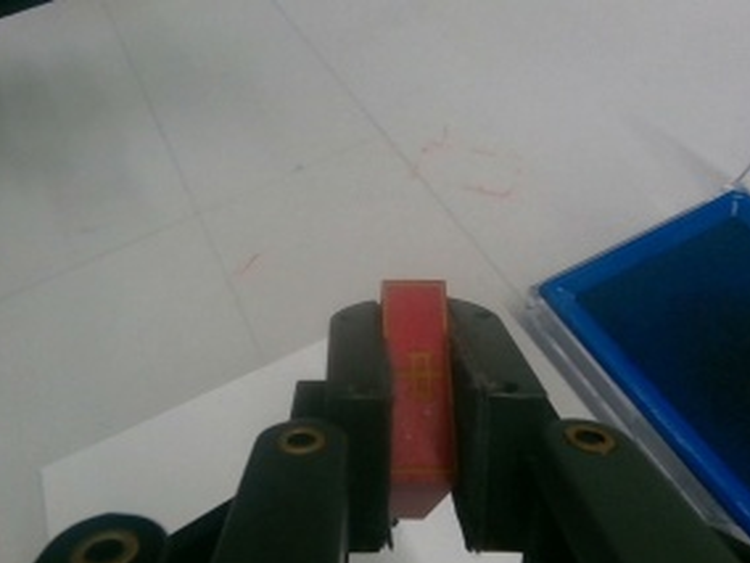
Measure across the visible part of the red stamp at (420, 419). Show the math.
True size ≈ 4.0 cm
Edges: (413, 282), (425, 514)
Size in pixels = √((425 - 413)² + (514 - 282)²) = 232 px
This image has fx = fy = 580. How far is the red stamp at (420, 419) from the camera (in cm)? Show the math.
Distance from the camera = focal length · true size / size in pixels = 580 · 4.0 / 232 = 10.0 cm
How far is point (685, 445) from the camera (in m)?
0.153
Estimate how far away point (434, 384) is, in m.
0.091
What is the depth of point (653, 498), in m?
0.060
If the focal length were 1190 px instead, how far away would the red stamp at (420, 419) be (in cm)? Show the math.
Distance from the camera = focal length · true size / size in pixels = 1190 · 4.0 / 232 = 20.5 cm
